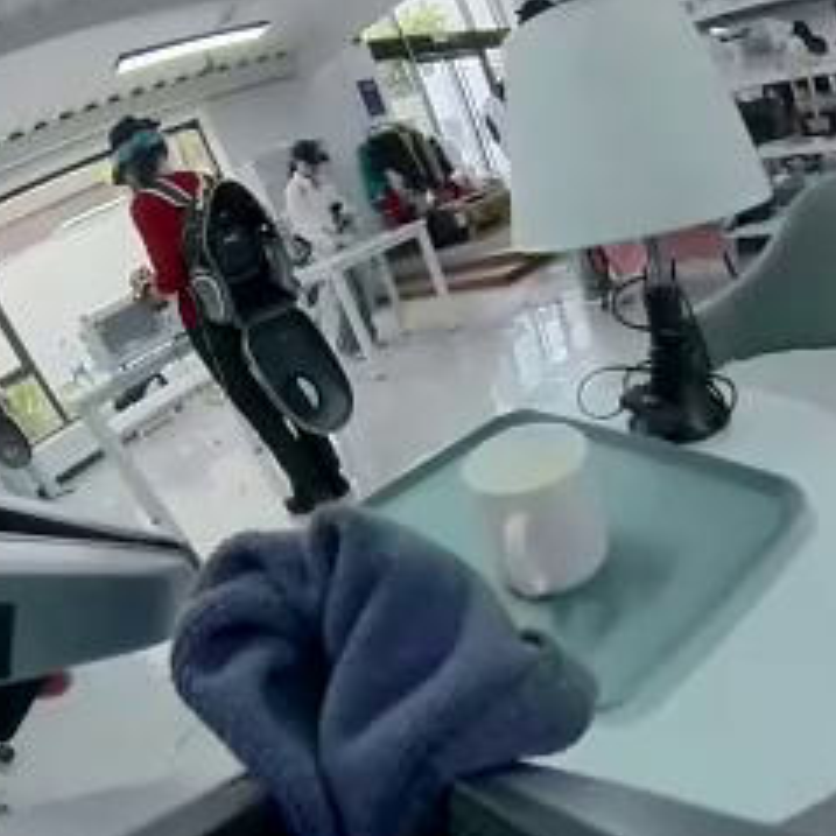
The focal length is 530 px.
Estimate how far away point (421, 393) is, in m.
2.678
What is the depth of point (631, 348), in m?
2.183
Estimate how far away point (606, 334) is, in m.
2.397
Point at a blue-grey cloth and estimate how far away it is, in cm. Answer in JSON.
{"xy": [362, 673], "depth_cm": 9.4}
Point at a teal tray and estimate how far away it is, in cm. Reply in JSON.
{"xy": [704, 529], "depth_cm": 33.4}
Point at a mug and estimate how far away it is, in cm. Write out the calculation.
Position in the image: (533, 487)
Endpoints: (491, 529), (591, 486)
Size in the image = √((591 - 491)² + (529 - 486)²) = 109 px
Real size ≈ 6.6 cm
Distance = focal length × real size / size in the image = 530 × 6.6 / 109 = 32.1 cm
